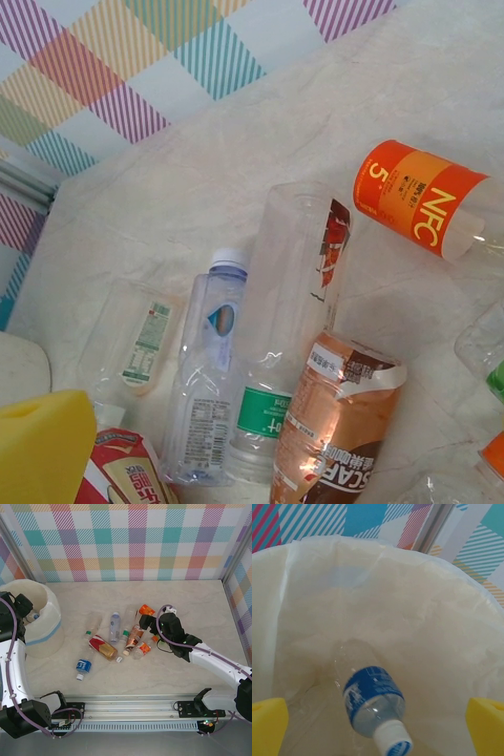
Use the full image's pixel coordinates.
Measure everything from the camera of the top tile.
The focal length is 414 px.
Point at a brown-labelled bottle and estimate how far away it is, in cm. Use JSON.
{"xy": [333, 420], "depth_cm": 22.3}
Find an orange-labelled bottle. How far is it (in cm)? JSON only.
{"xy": [422, 199], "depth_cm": 25.2}
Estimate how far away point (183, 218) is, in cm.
48.1
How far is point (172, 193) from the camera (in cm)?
51.6
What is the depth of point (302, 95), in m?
0.459
